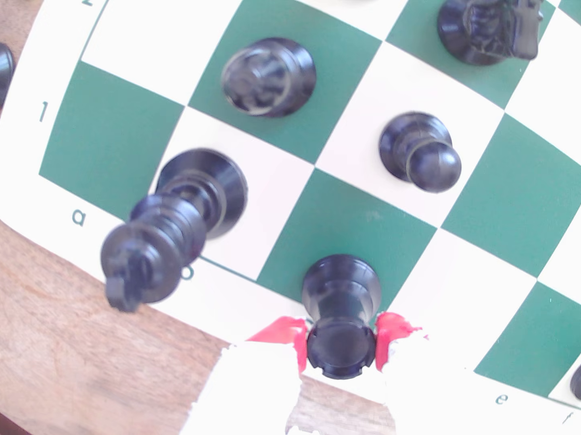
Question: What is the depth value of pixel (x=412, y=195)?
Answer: Around 0.124 metres.

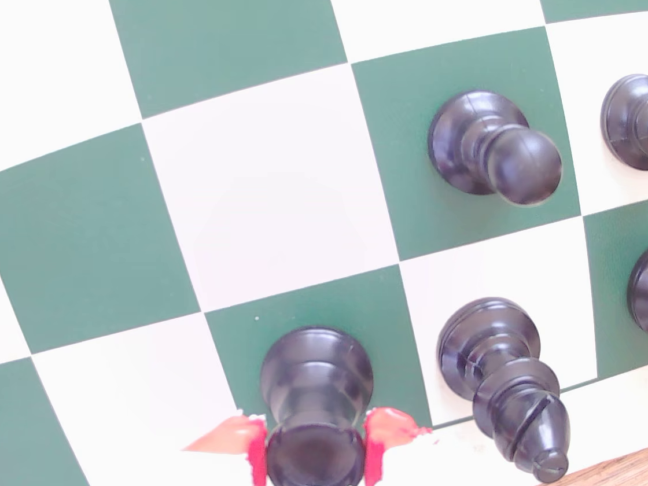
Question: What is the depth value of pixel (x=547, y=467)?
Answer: Around 0.093 metres.

